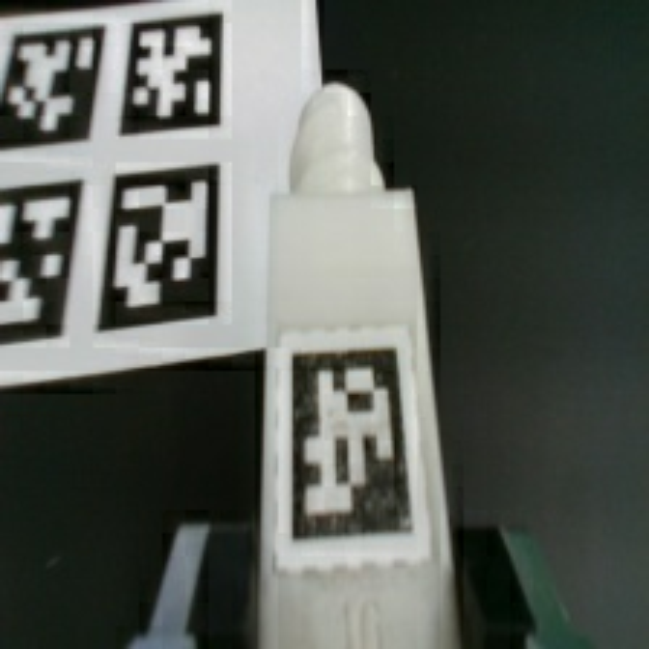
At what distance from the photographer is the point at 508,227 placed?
0.653 feet

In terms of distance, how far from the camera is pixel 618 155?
212 millimetres

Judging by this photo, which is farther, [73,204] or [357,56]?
[357,56]

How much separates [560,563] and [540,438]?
2.6 centimetres

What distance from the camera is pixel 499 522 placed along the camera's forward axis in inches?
6.23

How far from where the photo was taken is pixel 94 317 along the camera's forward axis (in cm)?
18.5

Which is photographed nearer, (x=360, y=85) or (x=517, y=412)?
(x=517, y=412)

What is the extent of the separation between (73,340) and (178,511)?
62 millimetres

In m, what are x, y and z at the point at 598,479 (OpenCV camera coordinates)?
(0.096, 0.032, 0.163)

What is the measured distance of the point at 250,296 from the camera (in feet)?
0.615

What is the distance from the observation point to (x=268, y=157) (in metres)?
0.212

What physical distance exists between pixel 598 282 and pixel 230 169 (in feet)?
0.527

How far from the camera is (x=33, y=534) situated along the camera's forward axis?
6.21 inches

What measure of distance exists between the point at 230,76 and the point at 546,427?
169 mm

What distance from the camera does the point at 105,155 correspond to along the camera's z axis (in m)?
0.212

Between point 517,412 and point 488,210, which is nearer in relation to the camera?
point 517,412

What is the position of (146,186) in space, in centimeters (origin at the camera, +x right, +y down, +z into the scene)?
(-8.2, -3.4, 20.6)
